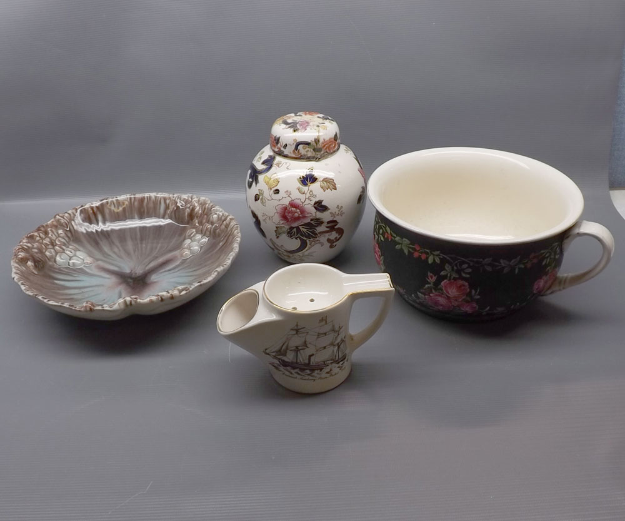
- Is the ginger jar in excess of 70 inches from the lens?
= No.
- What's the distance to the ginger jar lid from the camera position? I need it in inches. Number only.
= 37.9
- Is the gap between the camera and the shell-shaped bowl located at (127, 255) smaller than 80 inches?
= Yes.
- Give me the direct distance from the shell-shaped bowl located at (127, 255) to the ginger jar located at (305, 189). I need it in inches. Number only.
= 9.0
